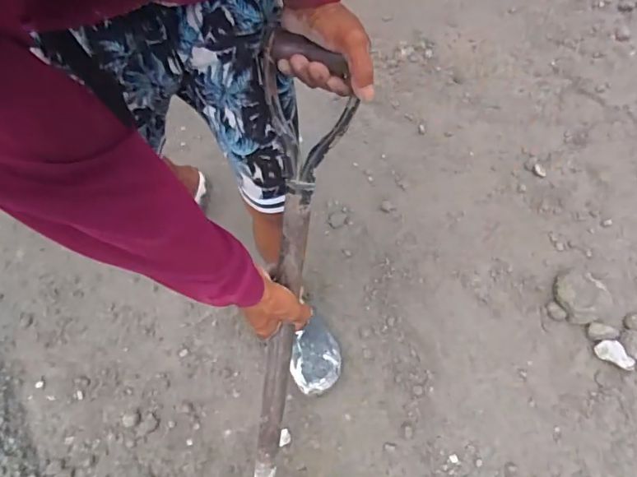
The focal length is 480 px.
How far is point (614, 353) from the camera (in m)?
1.018
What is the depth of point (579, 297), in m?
1.057
